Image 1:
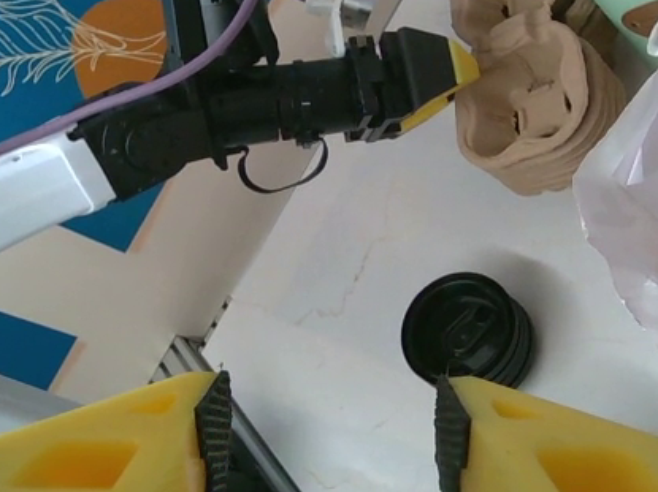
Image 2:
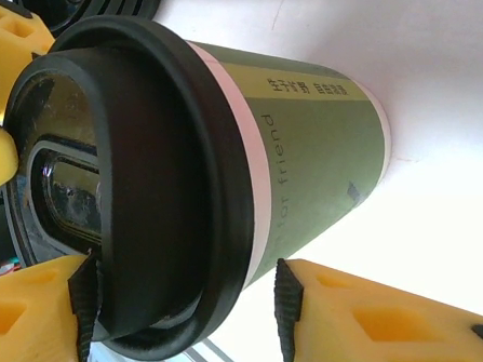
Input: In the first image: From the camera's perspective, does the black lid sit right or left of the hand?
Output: Right
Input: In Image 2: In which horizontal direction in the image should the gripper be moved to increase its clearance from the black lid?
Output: Right
